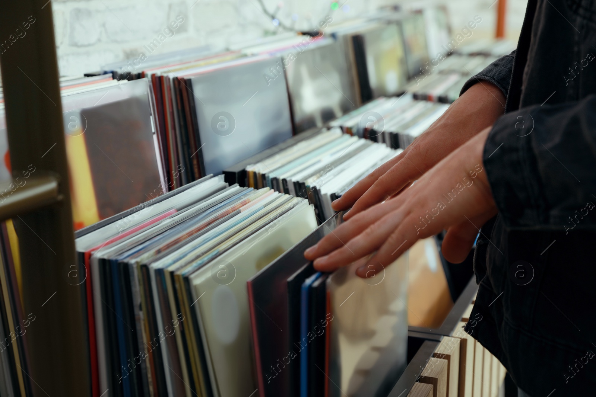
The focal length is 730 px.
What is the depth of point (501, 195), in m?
0.866
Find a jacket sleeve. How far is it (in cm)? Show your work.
Position in the image: (494, 74)
Endpoints: (459, 92), (512, 65)
Span in the image = sqrt((512 - 459)^2 + (92 - 65)^2) = 59 px
Actual span ≈ 9.7 cm
Depth = focal length * actual span / span in the image = 730 * 9.7 / 59 = 120.0 cm
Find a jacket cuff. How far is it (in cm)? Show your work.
Position in the image: (515, 173)
Endpoints: (502, 116), (526, 227)
Span in the image = sqrt((526 - 502)^2 + (227 - 116)^2) = 114 px
Actual span ≈ 13.4 cm
Depth = focal length * actual span / span in the image = 730 * 13.4 / 114 = 85.8 cm
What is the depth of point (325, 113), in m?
1.961
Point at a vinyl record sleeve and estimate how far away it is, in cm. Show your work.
Position in the image: (240, 112)
Endpoints: (205, 170), (272, 57)
Span in the image = sqrt((272 - 205)^2 + (170 - 57)^2) = 131 px
Actual span ≈ 28.8 cm
Depth = focal length * actual span / span in the image = 730 * 28.8 / 131 = 160.5 cm
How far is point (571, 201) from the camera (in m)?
0.845
